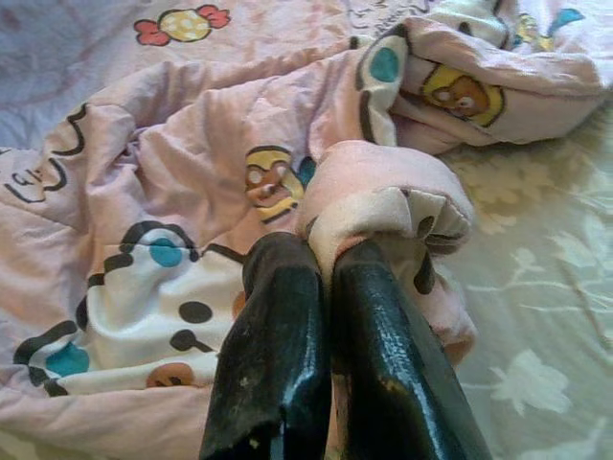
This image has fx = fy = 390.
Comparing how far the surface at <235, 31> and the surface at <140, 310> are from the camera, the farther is the surface at <235, 31>.
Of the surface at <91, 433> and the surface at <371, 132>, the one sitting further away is the surface at <371, 132>.
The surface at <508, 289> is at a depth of 31.4cm.
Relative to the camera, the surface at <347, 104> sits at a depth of 31.8cm.
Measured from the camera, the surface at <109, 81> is 42.4cm away.
